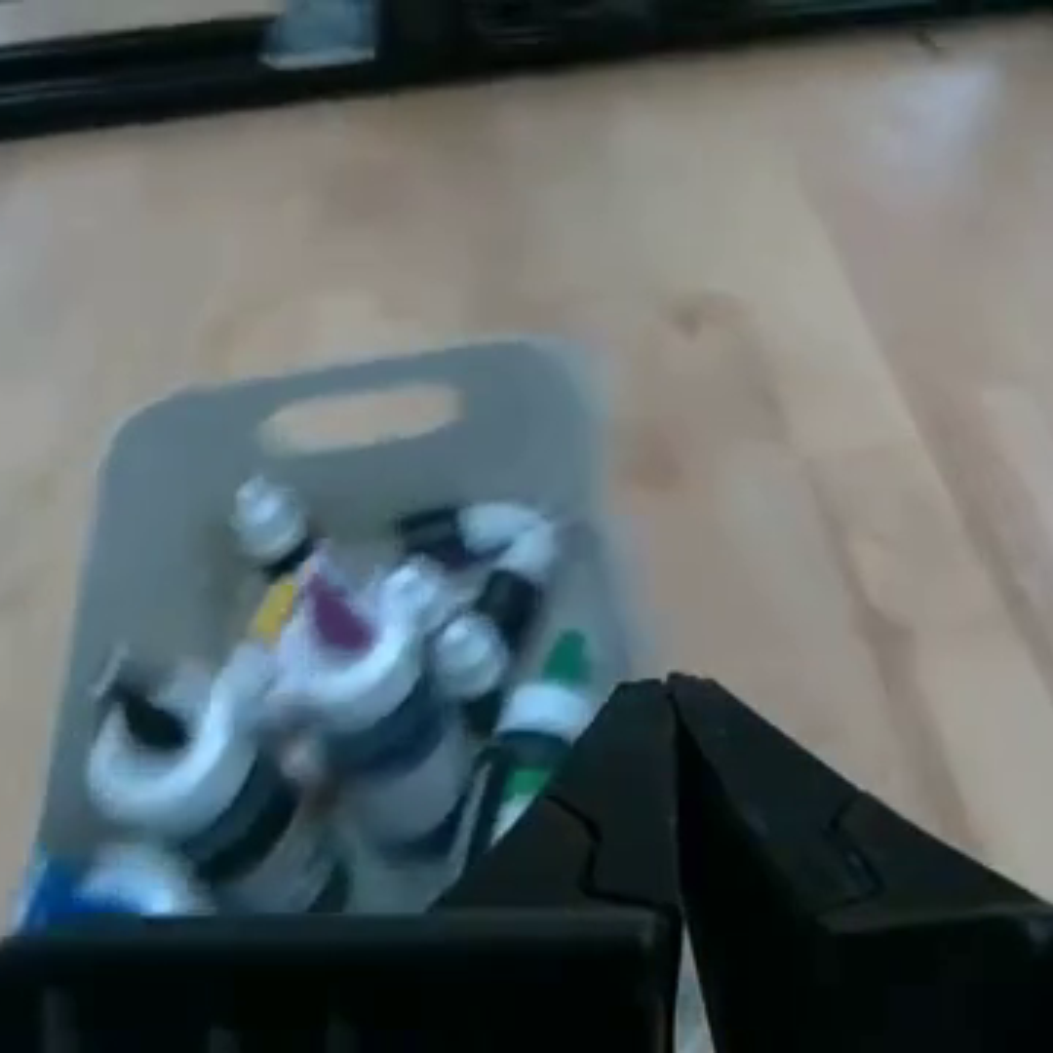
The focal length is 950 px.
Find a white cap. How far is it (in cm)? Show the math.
Location: (264, 516)
Edges: (248, 480), (285, 553)
Span in the image = √((285 − 248)² + (553 − 480)²) = 82 px
Actual span ≈ 2.5 cm
Distance from the camera = focal length × actual span ÷ span in the image = 950 × 2.5 ÷ 82 = 29.0 cm
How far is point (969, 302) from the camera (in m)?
0.392
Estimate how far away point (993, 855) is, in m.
0.259
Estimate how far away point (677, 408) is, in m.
0.366
